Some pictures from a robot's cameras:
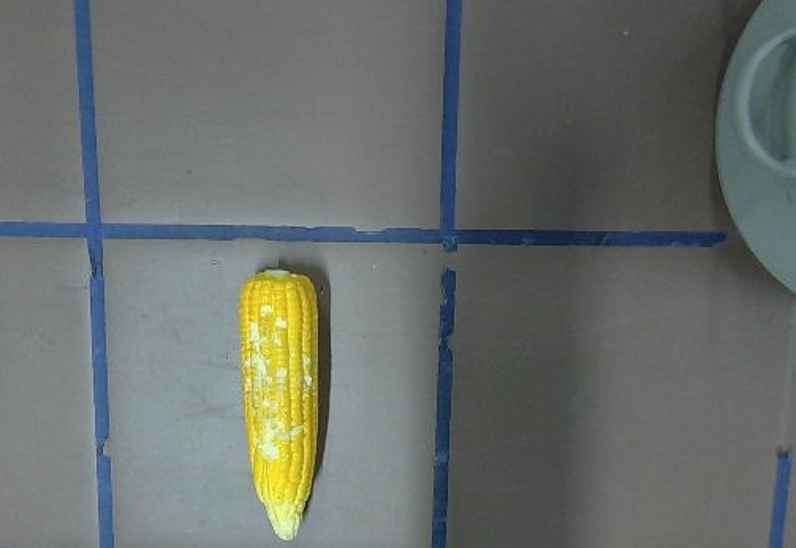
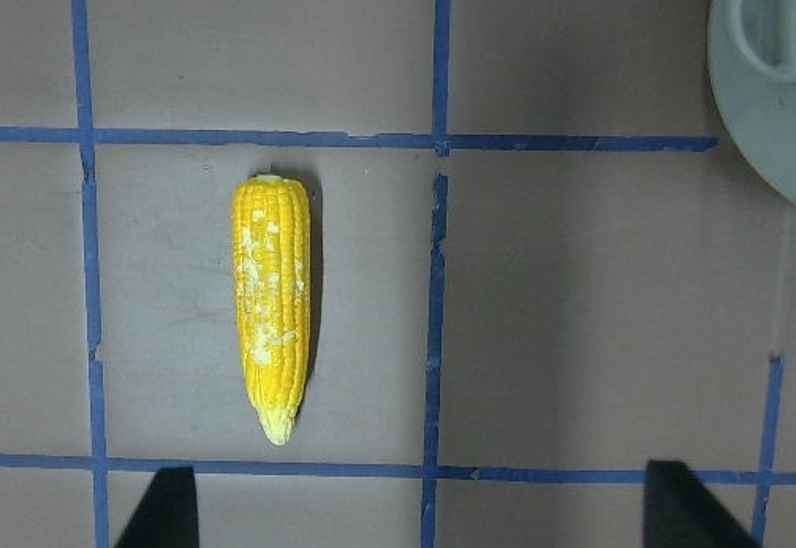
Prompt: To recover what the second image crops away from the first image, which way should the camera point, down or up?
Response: Up.

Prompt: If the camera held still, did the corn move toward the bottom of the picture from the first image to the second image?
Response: No.

